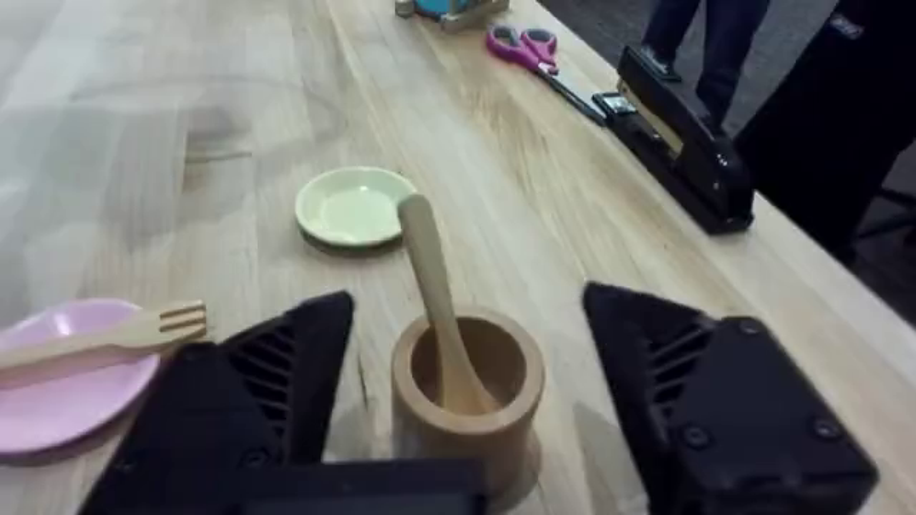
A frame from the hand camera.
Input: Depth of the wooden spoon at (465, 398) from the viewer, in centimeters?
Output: It's about 21.0 centimeters away.
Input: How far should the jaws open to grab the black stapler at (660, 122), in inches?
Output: I'd say 2.2 inches.
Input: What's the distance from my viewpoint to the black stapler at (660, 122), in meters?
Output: Estimated at 0.401 meters.
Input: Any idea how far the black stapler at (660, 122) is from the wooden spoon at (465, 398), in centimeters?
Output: Just about 28.9 centimeters.
